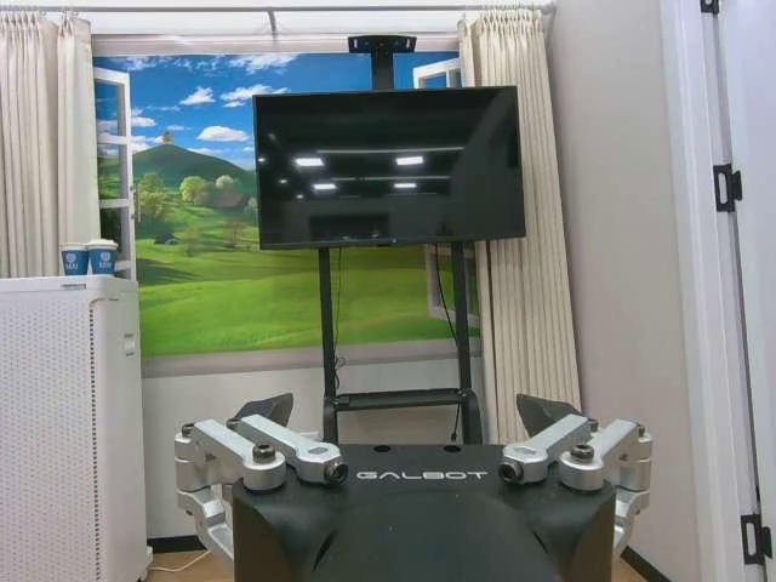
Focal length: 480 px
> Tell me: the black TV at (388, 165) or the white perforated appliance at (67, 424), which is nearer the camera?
The white perforated appliance
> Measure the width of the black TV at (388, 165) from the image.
55.6 cm
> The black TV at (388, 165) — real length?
95.1 cm
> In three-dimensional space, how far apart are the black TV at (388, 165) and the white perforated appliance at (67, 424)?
131.0 cm
